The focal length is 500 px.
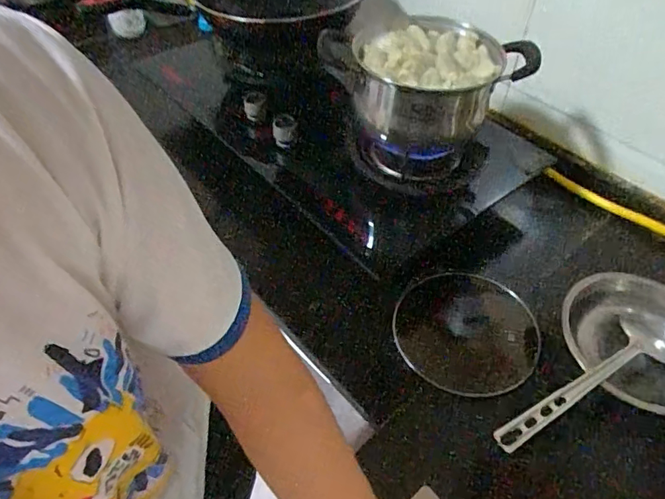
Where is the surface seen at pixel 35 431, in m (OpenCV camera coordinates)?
(-0.139, 0.085, 0.234)

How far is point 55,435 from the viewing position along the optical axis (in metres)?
0.241

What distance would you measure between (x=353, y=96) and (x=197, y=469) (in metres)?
0.535

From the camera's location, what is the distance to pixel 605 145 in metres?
0.851

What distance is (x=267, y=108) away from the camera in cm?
88.0

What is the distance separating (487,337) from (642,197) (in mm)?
383

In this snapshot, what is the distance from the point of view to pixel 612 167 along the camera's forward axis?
2.799 ft

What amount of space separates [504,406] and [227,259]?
0.467 m

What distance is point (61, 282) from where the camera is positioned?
0.760 feet

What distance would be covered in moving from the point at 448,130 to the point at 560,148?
1.011 ft

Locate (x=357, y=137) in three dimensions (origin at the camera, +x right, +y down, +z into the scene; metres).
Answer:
(0.041, -0.180, 0.804)

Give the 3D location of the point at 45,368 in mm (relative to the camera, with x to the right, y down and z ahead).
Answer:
(-131, 54, 229)

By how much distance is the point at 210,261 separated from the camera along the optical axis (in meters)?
0.310

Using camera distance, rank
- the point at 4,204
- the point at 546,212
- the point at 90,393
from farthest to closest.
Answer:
1. the point at 546,212
2. the point at 90,393
3. the point at 4,204

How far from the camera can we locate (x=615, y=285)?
2.364ft

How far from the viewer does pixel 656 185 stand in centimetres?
81.1

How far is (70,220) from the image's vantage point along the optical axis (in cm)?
22.8

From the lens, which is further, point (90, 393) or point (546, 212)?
point (546, 212)

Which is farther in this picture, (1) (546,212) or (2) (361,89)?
(1) (546,212)

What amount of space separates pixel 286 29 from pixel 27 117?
643 mm

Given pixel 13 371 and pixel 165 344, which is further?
pixel 165 344

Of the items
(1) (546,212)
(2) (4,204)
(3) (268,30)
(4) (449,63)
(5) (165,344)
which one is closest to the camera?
(2) (4,204)

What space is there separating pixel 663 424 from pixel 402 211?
18.28 inches
